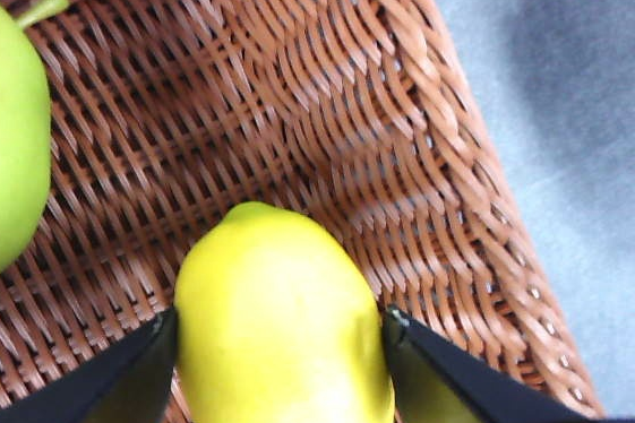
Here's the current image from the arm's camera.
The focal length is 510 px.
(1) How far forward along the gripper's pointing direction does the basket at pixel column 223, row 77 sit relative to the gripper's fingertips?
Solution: 65 mm
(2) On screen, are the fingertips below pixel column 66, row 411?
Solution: no
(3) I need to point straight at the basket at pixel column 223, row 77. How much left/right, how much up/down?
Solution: 19 mm to the left, 56 mm up
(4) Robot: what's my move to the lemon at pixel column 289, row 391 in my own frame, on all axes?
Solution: 2 mm to the right, 0 mm down, 26 mm back
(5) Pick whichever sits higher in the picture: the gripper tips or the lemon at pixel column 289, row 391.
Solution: the gripper tips
